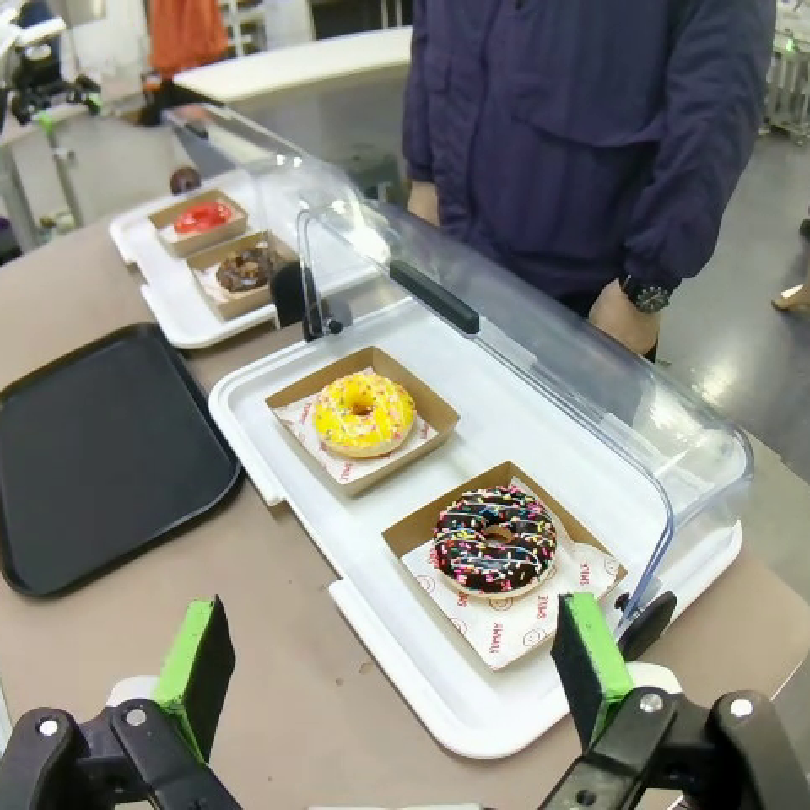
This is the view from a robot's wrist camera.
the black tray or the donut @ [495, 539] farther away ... The black tray.
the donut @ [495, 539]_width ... 91 mm.
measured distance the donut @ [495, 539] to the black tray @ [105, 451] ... 411 mm.
